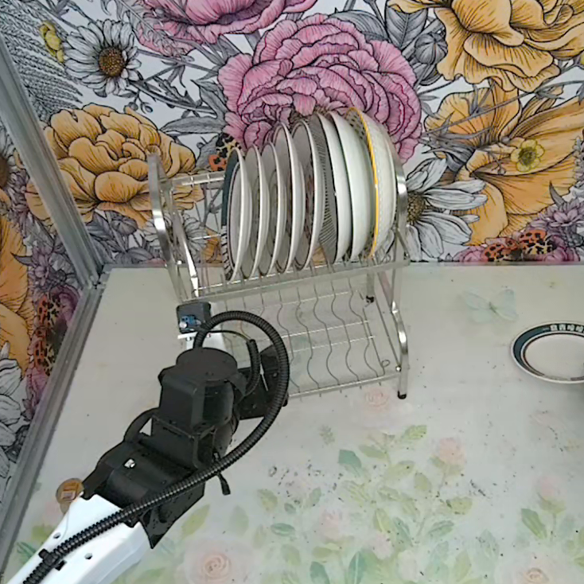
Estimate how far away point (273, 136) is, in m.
1.05
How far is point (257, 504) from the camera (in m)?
0.92
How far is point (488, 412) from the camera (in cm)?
102.5
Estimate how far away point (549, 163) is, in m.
1.09
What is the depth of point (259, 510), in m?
0.91
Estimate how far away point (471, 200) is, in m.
1.15
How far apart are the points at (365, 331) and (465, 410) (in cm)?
22.0
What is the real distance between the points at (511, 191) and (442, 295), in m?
0.24
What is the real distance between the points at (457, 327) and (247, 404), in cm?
56.9
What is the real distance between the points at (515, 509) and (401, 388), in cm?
26.4
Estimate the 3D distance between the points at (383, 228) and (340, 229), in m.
0.06
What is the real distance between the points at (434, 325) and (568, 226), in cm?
35.0
